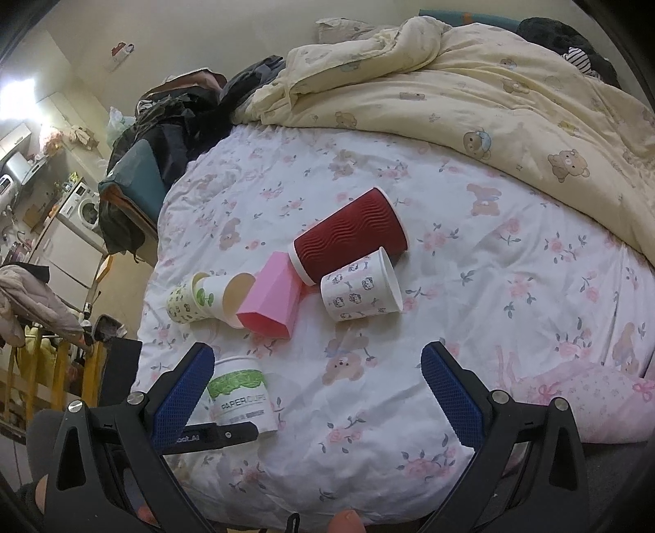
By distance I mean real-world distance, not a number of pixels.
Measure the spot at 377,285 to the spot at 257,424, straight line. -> 17.5 cm.
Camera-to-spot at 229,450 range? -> 22.9 cm.
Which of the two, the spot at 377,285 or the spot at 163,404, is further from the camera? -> The spot at 377,285.
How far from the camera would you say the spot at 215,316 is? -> 30.6 cm.
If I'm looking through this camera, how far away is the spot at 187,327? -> 36.0 cm.
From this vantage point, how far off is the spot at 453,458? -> 14.9 cm.
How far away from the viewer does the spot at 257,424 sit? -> 20.4 cm.
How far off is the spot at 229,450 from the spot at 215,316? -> 17.2 cm.
